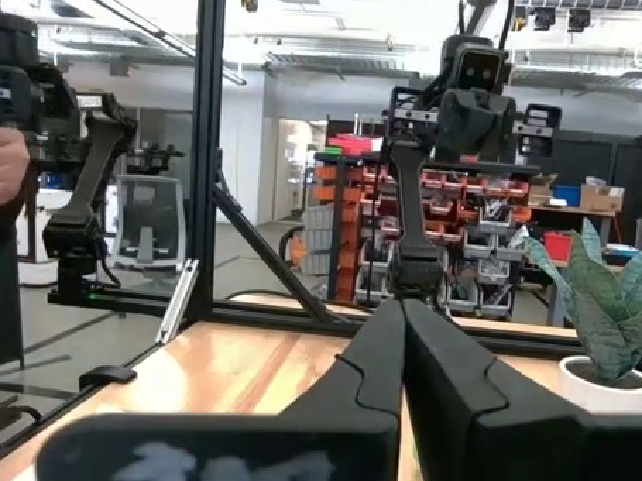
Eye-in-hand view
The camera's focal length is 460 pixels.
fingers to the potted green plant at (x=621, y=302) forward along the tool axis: 12.2 inches
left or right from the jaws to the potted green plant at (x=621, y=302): right
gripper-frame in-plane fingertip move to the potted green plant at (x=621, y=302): right by 10.1 inches, then down by 6.5 inches
